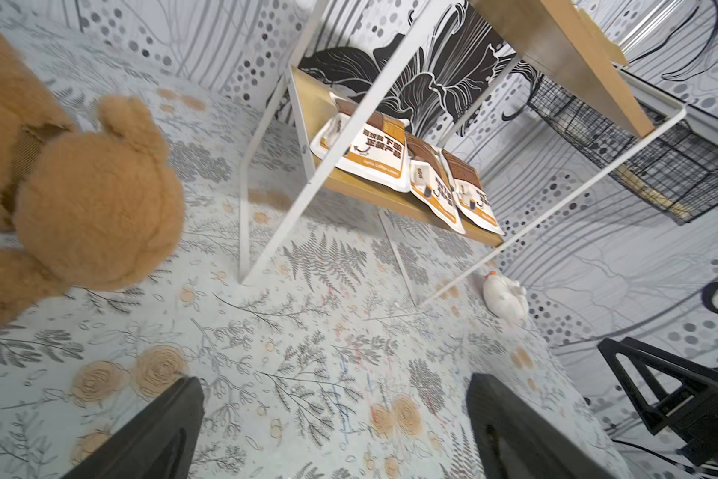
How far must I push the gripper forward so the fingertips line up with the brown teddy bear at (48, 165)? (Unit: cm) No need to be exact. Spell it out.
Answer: Thirteen centimetres
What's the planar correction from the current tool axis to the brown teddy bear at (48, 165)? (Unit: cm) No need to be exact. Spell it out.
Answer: Left nineteen centimetres / up three centimetres
